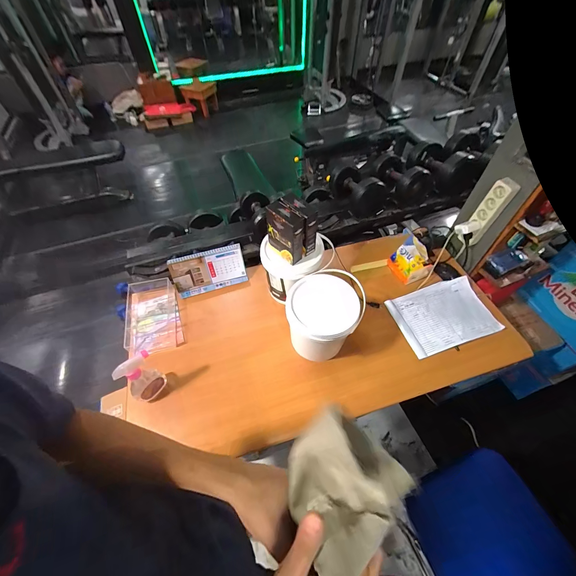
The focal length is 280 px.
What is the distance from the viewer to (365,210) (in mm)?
1266

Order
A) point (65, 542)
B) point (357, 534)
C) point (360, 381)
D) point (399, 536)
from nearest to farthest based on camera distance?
1. point (65, 542)
2. point (357, 534)
3. point (360, 381)
4. point (399, 536)

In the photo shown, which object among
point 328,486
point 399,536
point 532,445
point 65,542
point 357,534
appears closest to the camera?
point 65,542

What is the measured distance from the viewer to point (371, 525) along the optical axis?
0.898 feet

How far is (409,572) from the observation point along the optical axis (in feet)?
3.849

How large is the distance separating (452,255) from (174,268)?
111.3cm

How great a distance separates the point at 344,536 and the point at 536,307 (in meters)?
1.556

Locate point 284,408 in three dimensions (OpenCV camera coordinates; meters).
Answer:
(-0.010, 0.338, 0.780)

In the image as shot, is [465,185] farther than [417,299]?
Yes

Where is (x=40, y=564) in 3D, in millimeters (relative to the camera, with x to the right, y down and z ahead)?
(-176, 197, 197)

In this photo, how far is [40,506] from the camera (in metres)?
0.211

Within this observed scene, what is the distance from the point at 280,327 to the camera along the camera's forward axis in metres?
0.926

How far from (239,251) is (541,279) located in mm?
1357

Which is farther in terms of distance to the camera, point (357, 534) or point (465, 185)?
point (465, 185)

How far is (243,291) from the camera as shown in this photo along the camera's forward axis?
103.2 centimetres

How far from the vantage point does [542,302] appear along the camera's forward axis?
128.6cm

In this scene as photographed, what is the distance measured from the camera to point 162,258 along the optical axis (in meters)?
1.059

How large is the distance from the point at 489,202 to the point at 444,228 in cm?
24.6

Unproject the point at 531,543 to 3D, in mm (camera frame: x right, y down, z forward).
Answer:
(720, 756, 818)

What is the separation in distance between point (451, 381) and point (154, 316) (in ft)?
3.223

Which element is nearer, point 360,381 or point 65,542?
point 65,542

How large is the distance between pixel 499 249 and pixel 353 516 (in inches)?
43.71

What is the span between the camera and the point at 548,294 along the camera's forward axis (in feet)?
4.113
